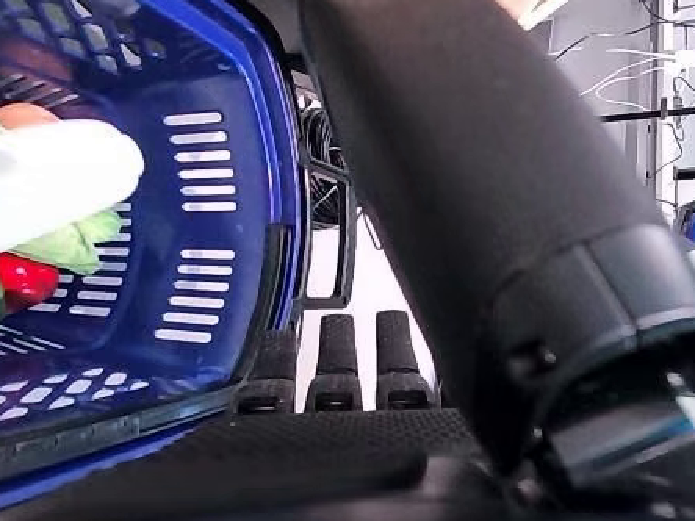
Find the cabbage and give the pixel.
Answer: (2,186)
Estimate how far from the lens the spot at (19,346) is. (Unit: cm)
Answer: approximately 40.5 cm
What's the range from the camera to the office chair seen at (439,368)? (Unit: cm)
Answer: no office chair in view
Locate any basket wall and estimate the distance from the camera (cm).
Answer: (229,241), 41.1 cm
